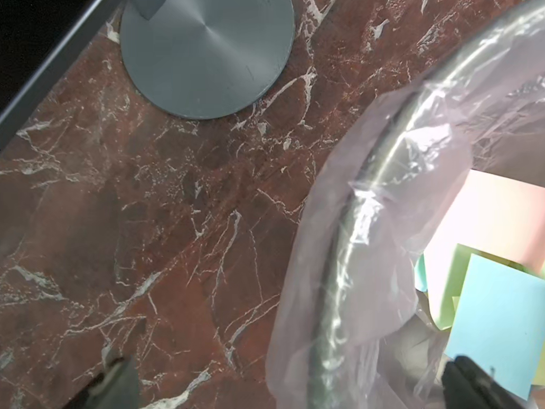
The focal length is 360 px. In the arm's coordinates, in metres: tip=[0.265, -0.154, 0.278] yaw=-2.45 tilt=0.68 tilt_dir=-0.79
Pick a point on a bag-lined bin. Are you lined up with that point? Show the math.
Bag-lined bin: pixel (332, 293)
Spot straight below the gripper: (289, 369)
Gap right in the picture ≈ 0.011 m
Gap up in the picture ≈ 0.019 m
Picture right, in the arm's axes = (cos(yaw), sin(yaw)) = (cos(-2.45), sin(-2.45)) = (-0.770, -0.638)
Picture up, in the arm's axes = (-sin(yaw), cos(yaw)) = (0.638, -0.770)
Move = gap right · picture right + gap up · picture up = 0.011 · (-0.770, -0.638) + 0.019 · (0.638, -0.770) = (0.004, -0.022) m
New position = tip + move = (0.265, -0.154) + (0.004, -0.022) = (0.269, -0.176) m
Distance to move = √(0.004² + (-0.022)²) = 0.022 m
Lined up (within 0.02 m)? 0.022 ≥ 0.02, so no
